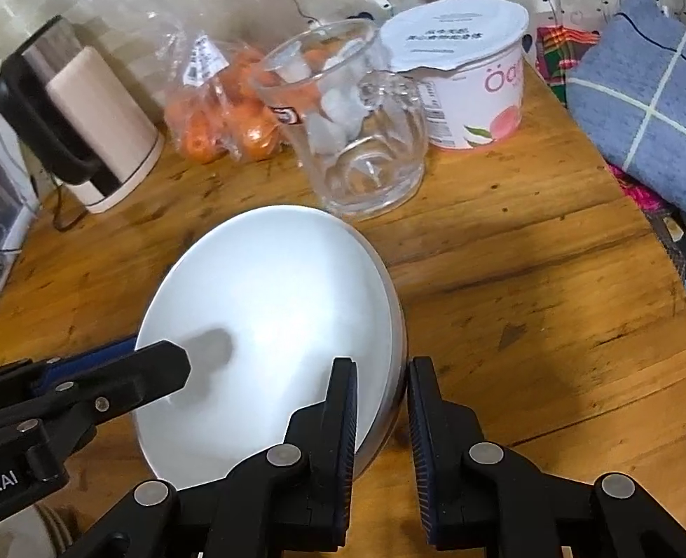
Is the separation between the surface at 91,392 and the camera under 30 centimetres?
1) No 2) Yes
2)
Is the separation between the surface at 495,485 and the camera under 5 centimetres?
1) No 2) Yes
1)
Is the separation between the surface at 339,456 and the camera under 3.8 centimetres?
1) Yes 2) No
2)
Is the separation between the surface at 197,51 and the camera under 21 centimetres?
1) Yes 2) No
2)
